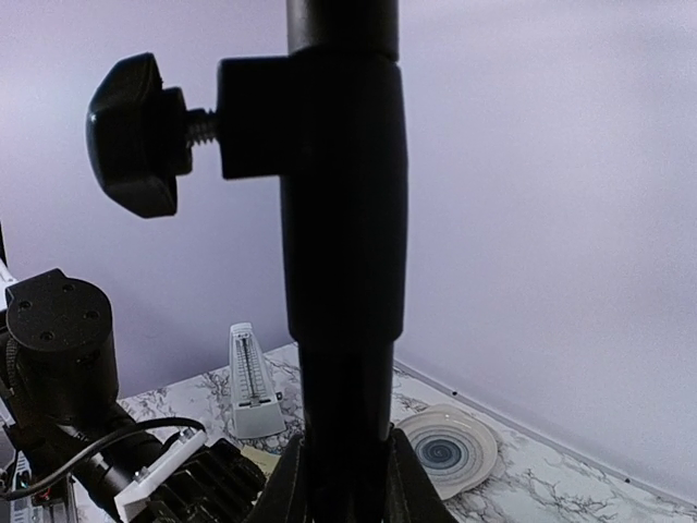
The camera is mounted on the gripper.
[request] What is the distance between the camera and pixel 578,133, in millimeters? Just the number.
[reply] 445
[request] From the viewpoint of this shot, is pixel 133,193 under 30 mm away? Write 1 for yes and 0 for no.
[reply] 0
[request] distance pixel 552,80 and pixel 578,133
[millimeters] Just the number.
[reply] 90
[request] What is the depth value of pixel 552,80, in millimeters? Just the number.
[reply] 454
